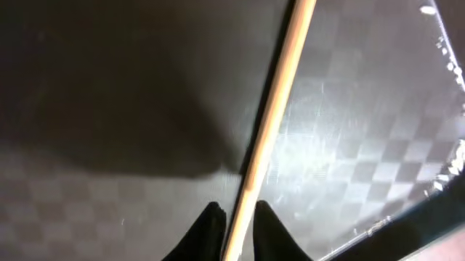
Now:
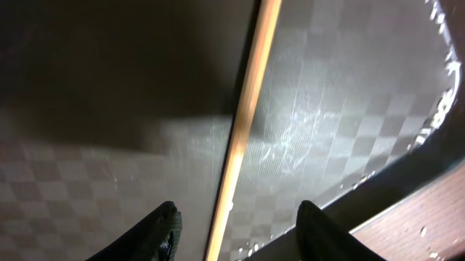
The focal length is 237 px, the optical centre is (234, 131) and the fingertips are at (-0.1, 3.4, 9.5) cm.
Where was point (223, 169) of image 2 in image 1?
[234, 213]
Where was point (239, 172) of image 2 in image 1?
[252, 213]
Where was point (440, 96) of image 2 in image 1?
[458, 142]
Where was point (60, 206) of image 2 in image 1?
[63, 247]
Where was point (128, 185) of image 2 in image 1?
[135, 228]
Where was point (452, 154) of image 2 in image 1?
out of view
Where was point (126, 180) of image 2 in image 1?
[133, 223]
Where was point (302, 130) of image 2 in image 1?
[316, 175]
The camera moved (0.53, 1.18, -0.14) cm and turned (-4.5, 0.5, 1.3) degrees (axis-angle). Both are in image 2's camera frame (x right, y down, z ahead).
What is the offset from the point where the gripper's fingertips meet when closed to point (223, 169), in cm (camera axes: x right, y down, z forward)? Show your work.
In image 1: (234, 213)
Lens distortion: small
With the camera's turn undone = (234, 213) rotated by (4.5, -0.5, -1.3) degrees = (234, 193)
Shift in y = 193 - 169 = 24 px
Pixels from centre = 193 - 131 = 62 px
Depth = (focal length · move down - pixels from centre · move ahead) / shift = (237 · 1.18 - 62 · (-0.14)) / 24 = (279.66 - (-8.68)) / 24 = 288.34 / 24 = 12.0 cm
Right of the camera = (x - centre x) · depth / focal length = (223 - 234) · 12.0 / 237 = -0.6 cm
Down from the camera = (y - centre y) · depth / focal length = (169 - 131) · 12.0 / 237 = 1.9 cm
Offset = (right, down, depth) - fingertips = (-0.6, 1.9, 12.0) - (-0.1, 3.4, 9.5) = (-0.5, -1.5, 2.5) cm
If I closed now, would that point be between the fingertips? no
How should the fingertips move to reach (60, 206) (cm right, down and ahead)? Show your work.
In image 1: (63, 247)
Lens distortion: small
With the camera's turn undone = (63, 247) rotated by (4.5, -0.5, -1.3) degrees = (68, 229)
Shift in y = 229 - 206 = 23 px
Pixels from centre = 229 - 131 = 98 px
Depth = (focal length · move down - pixels from centre · move ahead) / shift = (237 · 1.18 - 98 · (-0.14)) / 23 = (279.66 - (-13.72)) / 23 = 293.38 / 23 = 12.8 cm
Right of the camera = (x - centre x) · depth / focal length = (60 - 234) · 12.8 / 237 = -9.4 cm
Down from the camera = (y - centre y) · depth / focal length = (206 - 131) · 12.8 / 237 = 4.1 cm
Offset = (right, down, depth) - fingertips = (-9.4, 4.1, 12.8) - (-0.1, 3.4, 9.5) = (-9.3, 0.7, 3.3) cm
If I closed now, would that point be between the fingertips? no
